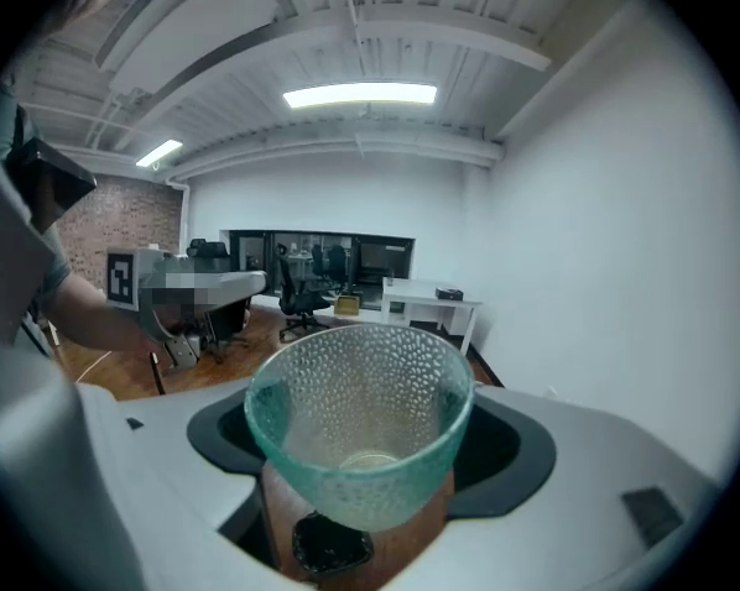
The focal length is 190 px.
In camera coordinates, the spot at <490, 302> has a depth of 1.8 meters.
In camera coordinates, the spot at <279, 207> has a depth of 2.5 meters.
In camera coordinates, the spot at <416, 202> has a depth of 2.3 meters.
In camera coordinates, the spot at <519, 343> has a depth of 1.3 meters.
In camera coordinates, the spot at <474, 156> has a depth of 1.6 meters.
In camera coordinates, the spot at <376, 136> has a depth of 1.6 meters.
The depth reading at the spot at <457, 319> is 2.2 meters.
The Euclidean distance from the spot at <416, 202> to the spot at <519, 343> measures 2.0 meters.
